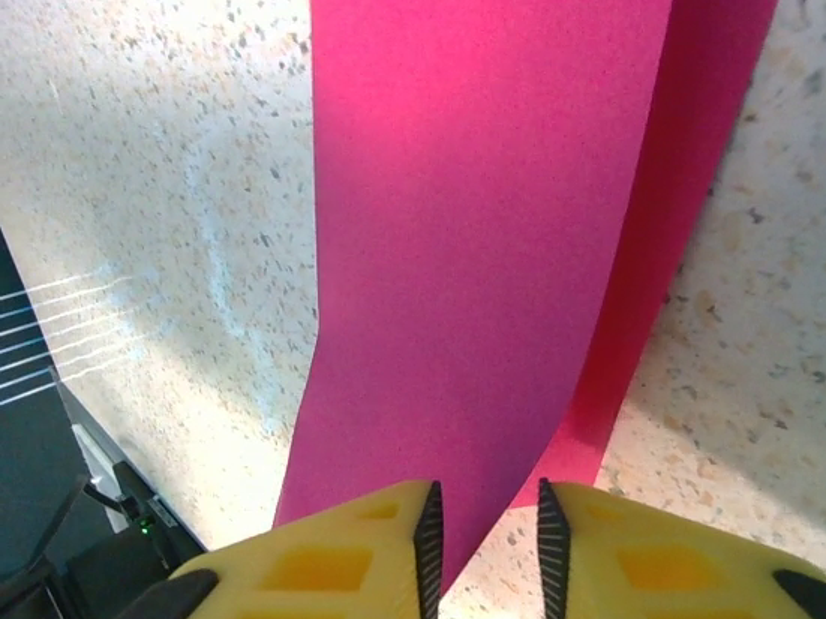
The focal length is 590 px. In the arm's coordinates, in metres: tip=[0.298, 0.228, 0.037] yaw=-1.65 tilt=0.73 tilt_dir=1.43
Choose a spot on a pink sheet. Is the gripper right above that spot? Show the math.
Pink sheet: at (487, 60)
Going straight down, the gripper lands at: (584, 428)
Gap right in the image ≈ -0.025 m
Gap up in the image ≈ 0.065 m
Image right, in the arm's axes = (cos(yaw), sin(yaw)) = (cos(-1.65), sin(-1.65)) = (-0.079, -0.997)
Image up, in the arm's axes = (-sin(yaw), cos(yaw)) = (0.997, -0.079)
Move = gap right × image right + gap up × image up = -0.025 × (-0.079, -0.997) + 0.065 × (0.997, -0.079) = (0.067, 0.020) m
Target = tip + move = (0.298, 0.228) + (0.067, 0.020) = (0.365, 0.248) m
Distance to move = √(0.067² + 0.020²) = 0.070 m
Lined up (within 0.02 m)? 0.070 ≥ 0.02, so no
